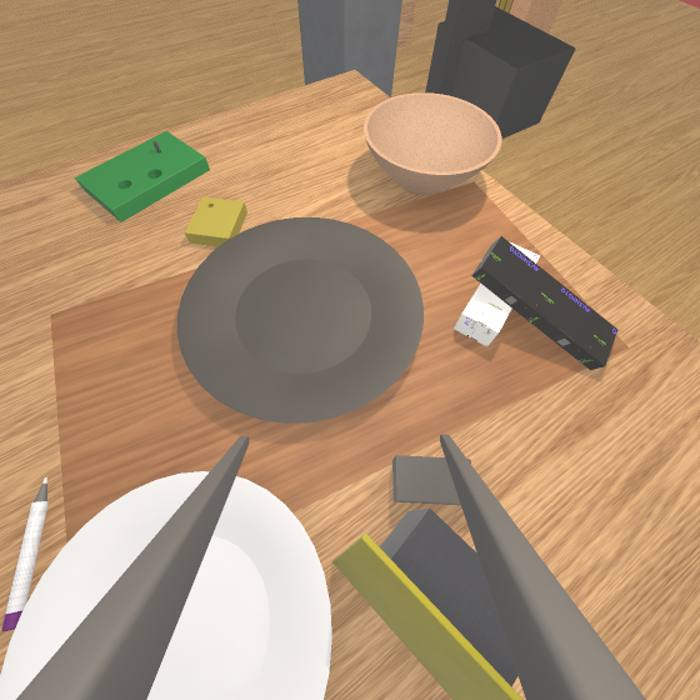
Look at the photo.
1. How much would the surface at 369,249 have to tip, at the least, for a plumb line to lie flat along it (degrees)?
About 74°
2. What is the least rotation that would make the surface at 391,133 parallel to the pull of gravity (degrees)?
About 38°
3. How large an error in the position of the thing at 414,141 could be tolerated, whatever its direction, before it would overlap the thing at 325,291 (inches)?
About 3.0 in
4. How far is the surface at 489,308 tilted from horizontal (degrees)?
About 0°
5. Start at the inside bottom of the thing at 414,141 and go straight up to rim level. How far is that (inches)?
About 2.8 in
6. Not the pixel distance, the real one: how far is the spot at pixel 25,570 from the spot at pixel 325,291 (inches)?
About 14.0 in
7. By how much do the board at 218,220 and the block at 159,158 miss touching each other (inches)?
About 2.4 in
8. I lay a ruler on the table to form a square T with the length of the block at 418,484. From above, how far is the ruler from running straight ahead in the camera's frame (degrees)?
About 3°
